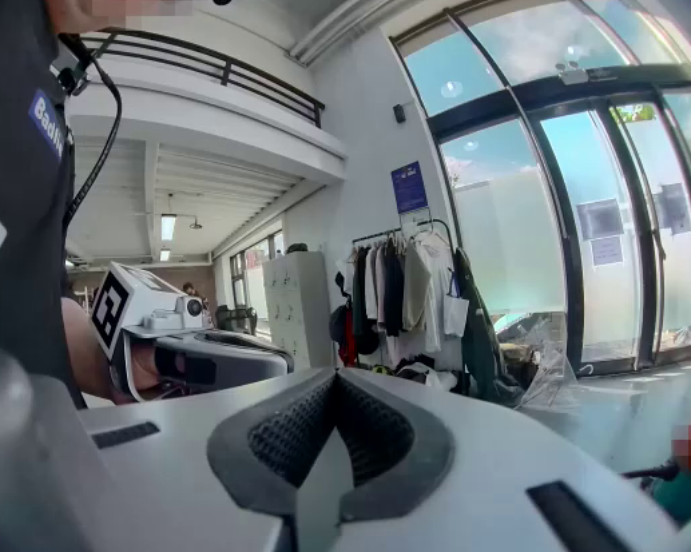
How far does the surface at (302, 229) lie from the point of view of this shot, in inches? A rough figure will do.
116 inches.

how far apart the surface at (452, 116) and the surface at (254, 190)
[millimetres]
2783 millimetres.

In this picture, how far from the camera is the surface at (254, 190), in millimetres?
2782 millimetres.

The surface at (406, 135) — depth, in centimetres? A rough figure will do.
181 centimetres.

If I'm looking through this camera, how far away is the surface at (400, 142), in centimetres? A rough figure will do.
186 centimetres.

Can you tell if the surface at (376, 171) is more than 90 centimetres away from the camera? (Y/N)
Y.

